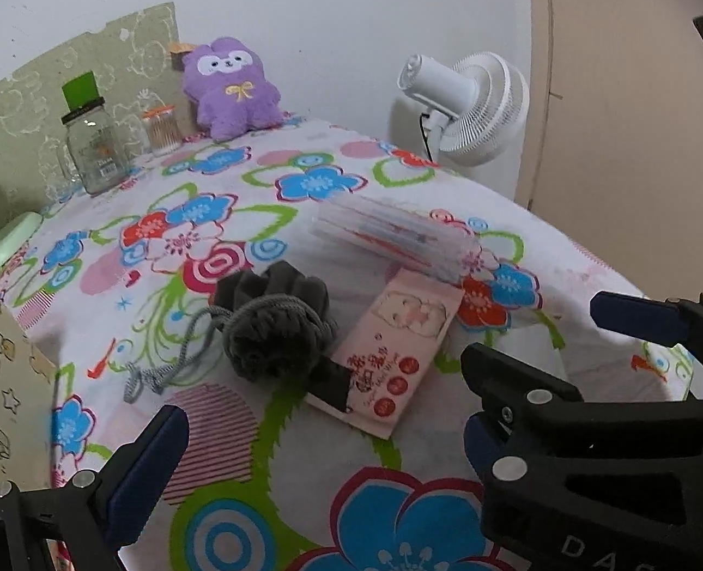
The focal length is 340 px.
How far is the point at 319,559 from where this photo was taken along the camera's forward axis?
0.287ft

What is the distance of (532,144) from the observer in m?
1.008

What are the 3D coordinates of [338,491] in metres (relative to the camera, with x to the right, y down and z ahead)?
(-0.004, 0.076, 0.107)

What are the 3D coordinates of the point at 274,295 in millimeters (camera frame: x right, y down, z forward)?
(-31, 4, 135)

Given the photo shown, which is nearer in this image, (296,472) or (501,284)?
(296,472)

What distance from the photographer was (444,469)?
111 millimetres

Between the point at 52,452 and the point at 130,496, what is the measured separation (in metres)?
0.119

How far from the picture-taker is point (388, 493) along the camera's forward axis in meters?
0.106

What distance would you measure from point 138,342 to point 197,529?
0.380 feet

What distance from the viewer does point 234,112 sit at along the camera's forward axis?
0.431 metres

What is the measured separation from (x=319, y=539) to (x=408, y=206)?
22.8cm

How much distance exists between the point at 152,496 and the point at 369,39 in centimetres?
82.7

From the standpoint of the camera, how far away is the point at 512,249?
0.692 ft

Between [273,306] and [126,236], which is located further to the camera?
[126,236]

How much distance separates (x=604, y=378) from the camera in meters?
0.132

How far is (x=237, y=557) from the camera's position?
8.6 cm

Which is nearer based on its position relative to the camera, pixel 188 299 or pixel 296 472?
pixel 296 472
